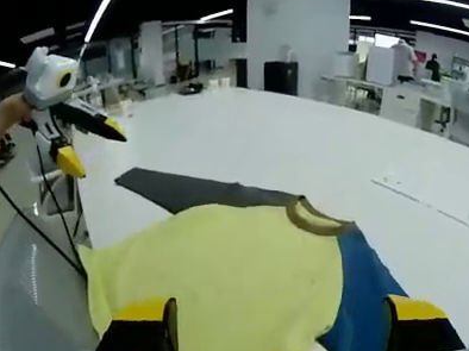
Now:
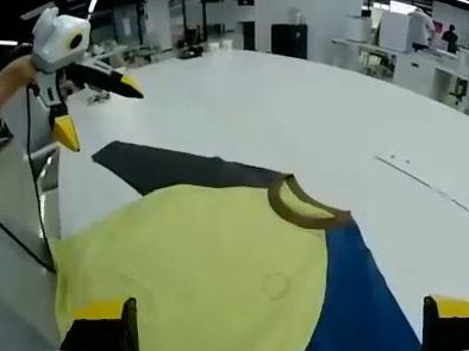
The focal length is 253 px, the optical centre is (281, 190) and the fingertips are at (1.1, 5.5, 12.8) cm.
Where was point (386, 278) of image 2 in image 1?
[390, 270]
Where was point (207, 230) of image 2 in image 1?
[238, 239]
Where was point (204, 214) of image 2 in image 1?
[231, 228]
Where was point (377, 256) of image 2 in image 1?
[380, 254]
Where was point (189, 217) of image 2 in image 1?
[221, 229]
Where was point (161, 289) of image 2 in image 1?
[201, 288]
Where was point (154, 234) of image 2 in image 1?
[187, 245]
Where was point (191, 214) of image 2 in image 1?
[219, 228]
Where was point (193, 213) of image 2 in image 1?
[222, 227]
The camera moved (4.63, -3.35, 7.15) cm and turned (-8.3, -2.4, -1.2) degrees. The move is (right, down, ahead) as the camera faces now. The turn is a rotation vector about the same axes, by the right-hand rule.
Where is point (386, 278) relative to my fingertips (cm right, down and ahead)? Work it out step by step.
Same point in image 1: (390, 270)
Lens distortion: significant, but it mostly cancels in the depth
With the camera's turn undone = (390, 270) rotated by (8.3, 2.4, 1.2) degrees = (397, 235)
Disparity in y = 235 − 278 = -43 px
Pixels from centre = 235 − 190 = 45 px
Depth = (focal length × move down − pixels from centre × move ahead) ÷ disparity = (253 × (-3.35) − 45 × 7.15) ÷ (-43) = (-847.55 − 321.75) ÷ (-43) = -1169.3 ÷ (-43) = 27.2 cm
Right of the camera ≈ 12.7 cm
Down from the camera ≈ 10.6 cm
Offset = (right, down, depth) − fingertips = (12.7, 10.6, 27.2) − (1.1, 5.5, 12.8) = (11.6, 5.1, 14.4) cm
If I closed now, would that point be between the fingertips? no
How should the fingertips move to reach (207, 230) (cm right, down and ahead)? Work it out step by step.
Same point in image 1: (238, 239)
Lens distortion: small
With the camera's turn undone = (238, 239) rotated by (8.3, 2.4, 1.2) degrees = (249, 201)
Disparity in x = 249 − 207 = 42 px
Pixels from centre = 249 − 281 = -32 px
Depth = (focal length × move right − pixels from centre × move ahead) ÷ disparity = (253 × 4.63 − (-32) × 7.15) ÷ 42 = (1171.39 − (-228.8)) ÷ 42 = 1400.19 ÷ 42 = 33.3 cm
Right of the camera ≈ -10.0 cm
Down from the camera ≈ 5.4 cm
Offset = (right, down, depth) − fingertips = (-10.0, 5.4, 33.3) − (1.1, 5.5, 12.8) = (-11.1, -0.1, 20.5) cm
If I closed now, would that point be between the fingertips? no
